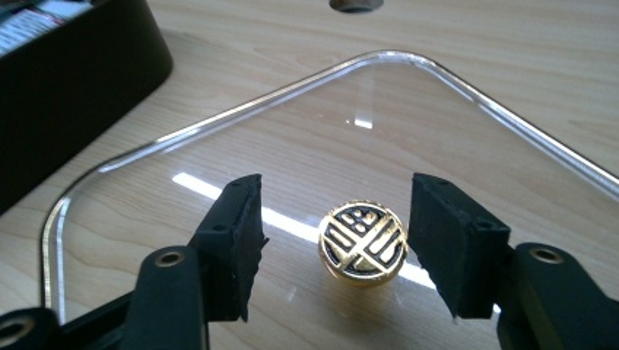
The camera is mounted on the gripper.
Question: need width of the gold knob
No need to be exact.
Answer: 31 millimeters.

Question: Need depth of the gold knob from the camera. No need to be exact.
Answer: 115 millimeters.

